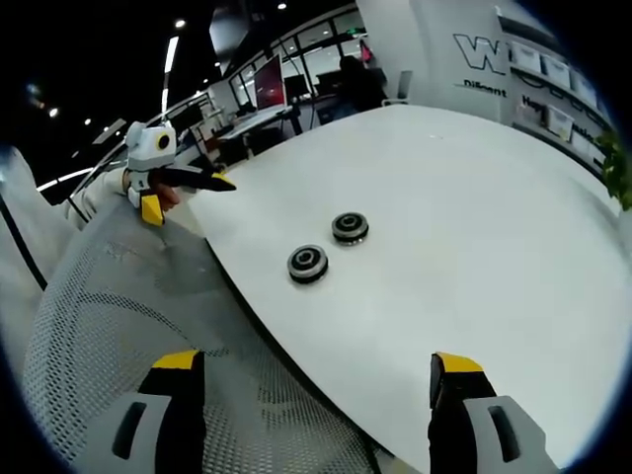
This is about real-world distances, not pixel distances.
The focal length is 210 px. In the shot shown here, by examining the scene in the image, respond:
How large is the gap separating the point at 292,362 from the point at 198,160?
13.382 ft

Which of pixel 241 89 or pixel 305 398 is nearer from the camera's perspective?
pixel 305 398

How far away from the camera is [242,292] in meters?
0.23

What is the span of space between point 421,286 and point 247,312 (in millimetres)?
195

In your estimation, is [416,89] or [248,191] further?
[416,89]

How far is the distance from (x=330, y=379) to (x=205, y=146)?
4.53 metres

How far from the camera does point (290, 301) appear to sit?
206 millimetres

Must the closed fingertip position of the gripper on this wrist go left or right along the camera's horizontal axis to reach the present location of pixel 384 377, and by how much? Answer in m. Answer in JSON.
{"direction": "right", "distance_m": 0.047}

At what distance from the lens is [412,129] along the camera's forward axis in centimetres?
51.5

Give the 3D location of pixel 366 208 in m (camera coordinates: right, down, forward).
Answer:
(0.068, -0.061, 0.282)

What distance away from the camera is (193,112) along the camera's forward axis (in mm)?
2439

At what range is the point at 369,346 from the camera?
157mm

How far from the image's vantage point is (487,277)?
16.3 cm

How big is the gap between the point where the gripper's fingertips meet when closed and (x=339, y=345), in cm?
4.4

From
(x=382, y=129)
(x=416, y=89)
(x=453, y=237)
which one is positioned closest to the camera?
(x=453, y=237)

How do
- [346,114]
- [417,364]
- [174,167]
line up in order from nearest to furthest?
[417,364]
[174,167]
[346,114]

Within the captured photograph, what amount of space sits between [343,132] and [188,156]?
3686 mm

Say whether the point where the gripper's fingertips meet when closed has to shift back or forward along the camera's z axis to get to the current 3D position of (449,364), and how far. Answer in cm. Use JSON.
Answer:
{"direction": "back", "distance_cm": 4.8}

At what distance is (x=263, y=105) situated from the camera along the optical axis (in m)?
0.75

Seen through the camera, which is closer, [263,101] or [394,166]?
[394,166]

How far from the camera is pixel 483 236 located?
0.651 ft

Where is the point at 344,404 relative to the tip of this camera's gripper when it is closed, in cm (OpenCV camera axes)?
(1.5, 5.4, 0.2)

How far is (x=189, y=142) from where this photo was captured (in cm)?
291.8

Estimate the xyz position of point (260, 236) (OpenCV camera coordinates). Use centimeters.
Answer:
(-8.5, -2.3, 29.7)

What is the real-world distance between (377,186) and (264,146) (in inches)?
104.84

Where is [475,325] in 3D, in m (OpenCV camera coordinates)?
(0.138, 0.064, 0.138)

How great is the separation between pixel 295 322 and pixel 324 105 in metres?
2.30
